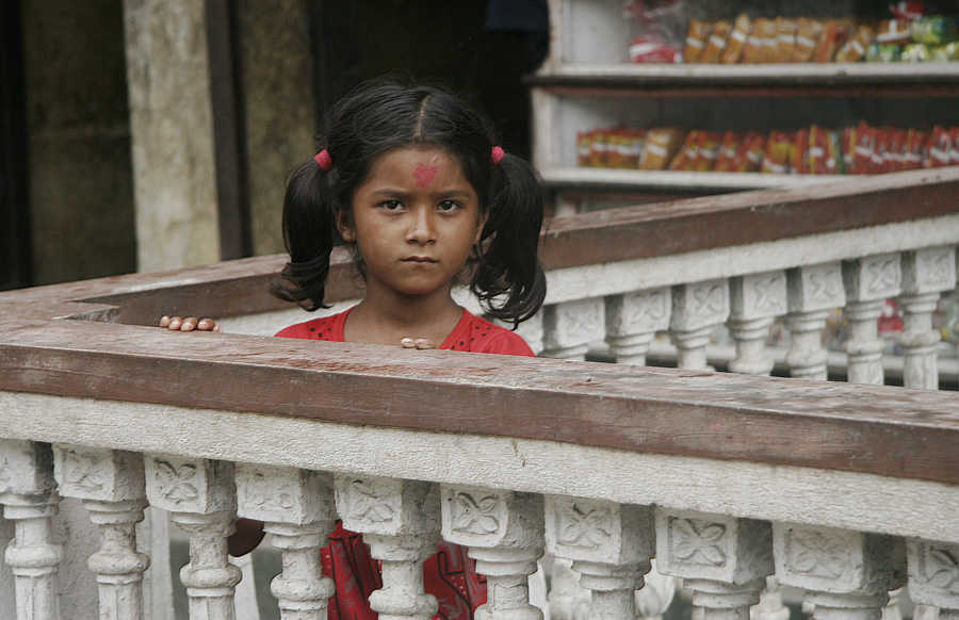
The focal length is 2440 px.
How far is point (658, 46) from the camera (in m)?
10.008
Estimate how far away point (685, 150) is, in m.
10.094
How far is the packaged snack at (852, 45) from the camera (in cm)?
911.7
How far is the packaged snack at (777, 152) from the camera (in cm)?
965.6
